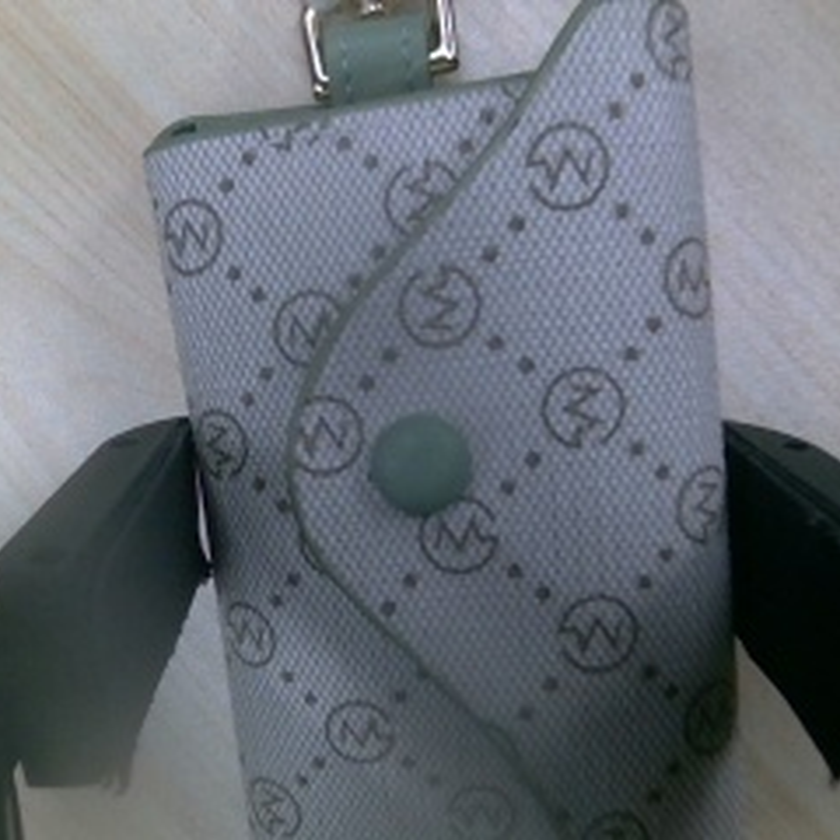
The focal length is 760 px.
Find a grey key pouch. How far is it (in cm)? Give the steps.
Position in the image: (463, 474)
Opposite edges: (202, 455), (718, 413)
Span in pixels = √((718 − 202)² + (455 − 413)²) = 518 px
Real span ≈ 5.8 cm
Distance = focal length × real span / span in pixels = 760 × 5.8 / 518 = 8.5 cm
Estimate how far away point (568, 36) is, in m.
0.074
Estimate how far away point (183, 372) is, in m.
0.090
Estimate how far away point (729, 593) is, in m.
0.078
